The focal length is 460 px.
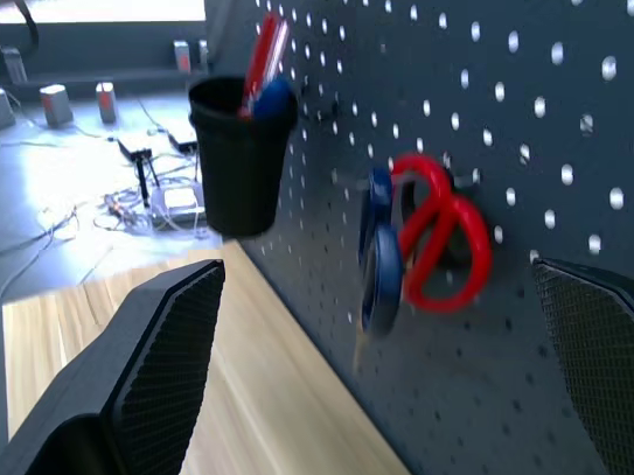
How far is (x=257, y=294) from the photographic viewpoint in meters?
0.586

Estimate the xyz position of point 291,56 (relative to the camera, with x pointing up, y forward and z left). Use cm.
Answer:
(14.9, 37.6, 2.1)

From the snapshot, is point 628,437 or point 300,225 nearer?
point 628,437

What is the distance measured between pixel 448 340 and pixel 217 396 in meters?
0.257

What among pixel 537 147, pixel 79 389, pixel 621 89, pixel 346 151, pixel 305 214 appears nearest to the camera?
pixel 79 389

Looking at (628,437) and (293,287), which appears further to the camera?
(293,287)

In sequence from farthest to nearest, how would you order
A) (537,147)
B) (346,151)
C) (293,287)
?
(293,287) > (346,151) > (537,147)

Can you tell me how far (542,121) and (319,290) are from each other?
318mm

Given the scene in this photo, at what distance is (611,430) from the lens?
0.076 meters

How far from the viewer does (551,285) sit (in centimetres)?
9.8

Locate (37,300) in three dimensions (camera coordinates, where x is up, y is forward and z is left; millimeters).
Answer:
(-77, 571, 341)

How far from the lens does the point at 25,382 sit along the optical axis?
47.0cm

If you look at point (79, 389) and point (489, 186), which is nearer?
point (79, 389)

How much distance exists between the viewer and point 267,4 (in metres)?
0.386

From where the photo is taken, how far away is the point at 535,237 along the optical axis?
0.730 feet

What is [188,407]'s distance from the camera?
0.268 ft

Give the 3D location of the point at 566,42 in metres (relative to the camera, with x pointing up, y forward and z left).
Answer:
(0.080, 0.183, -0.103)

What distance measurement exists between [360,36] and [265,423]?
1.135 ft

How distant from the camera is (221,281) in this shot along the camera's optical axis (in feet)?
0.337

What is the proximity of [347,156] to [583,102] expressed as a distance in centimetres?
18.4

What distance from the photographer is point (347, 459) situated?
1.341ft

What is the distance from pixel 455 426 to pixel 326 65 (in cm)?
28.5
